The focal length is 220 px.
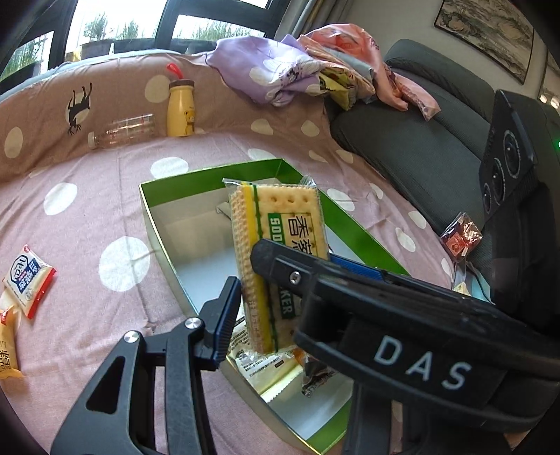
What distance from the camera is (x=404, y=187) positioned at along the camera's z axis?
61.6 cm

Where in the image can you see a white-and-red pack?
[29, 279]

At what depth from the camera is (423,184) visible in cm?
57.6

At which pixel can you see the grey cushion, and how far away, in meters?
(412, 147), 0.592 meters

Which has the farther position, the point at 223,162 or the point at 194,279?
the point at 223,162

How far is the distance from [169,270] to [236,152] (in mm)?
335

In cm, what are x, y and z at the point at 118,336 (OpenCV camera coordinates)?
(-15.2, 10.0, 13.8)

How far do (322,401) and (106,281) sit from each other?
25.3 cm

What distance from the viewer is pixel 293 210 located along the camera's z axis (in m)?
0.134

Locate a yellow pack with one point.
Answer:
[8,346]

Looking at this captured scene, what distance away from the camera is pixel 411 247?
0.433 m

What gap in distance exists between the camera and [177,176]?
209 millimetres

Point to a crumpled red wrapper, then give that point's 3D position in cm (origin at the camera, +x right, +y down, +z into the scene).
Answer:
(460, 236), at (52.4, 2.0, 46.4)

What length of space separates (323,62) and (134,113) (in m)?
0.547

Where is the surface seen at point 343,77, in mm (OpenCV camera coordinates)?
(202, -487, 545)

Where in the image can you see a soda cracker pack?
[276,241]

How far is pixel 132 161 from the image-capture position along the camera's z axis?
0.307 m

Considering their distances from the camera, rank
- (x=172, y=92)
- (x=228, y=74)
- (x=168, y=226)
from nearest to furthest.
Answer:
(x=168, y=226) → (x=172, y=92) → (x=228, y=74)

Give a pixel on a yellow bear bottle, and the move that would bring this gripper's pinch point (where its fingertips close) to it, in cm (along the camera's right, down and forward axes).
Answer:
(180, 108), offset (-22.6, -30.8, 26.2)

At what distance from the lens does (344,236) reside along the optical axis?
0.880 feet

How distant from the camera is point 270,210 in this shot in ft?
0.419

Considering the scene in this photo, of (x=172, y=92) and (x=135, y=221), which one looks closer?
(x=135, y=221)

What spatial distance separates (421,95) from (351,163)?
1.293 ft
